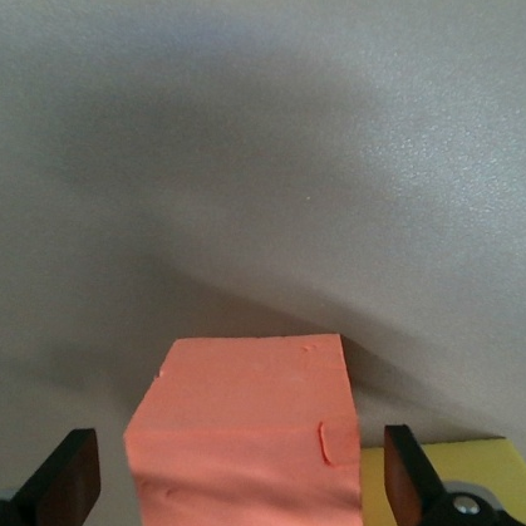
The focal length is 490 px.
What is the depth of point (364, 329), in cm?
17.7
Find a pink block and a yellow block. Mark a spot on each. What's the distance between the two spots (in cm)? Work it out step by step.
Pink block: at (241, 438), depth ≈ 12.3 cm
Yellow block: at (490, 463), depth ≈ 17.1 cm
Difference in the image plane ≈ 8.9 cm
Depth difference = 17.1 - 12.3 = 4.8 cm
Straight-line distance = √(difference in the image plane² + depth difference²) = √(8.9² + 4.8²) = 10.1 cm
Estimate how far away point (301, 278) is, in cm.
17.4
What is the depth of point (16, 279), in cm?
18.2
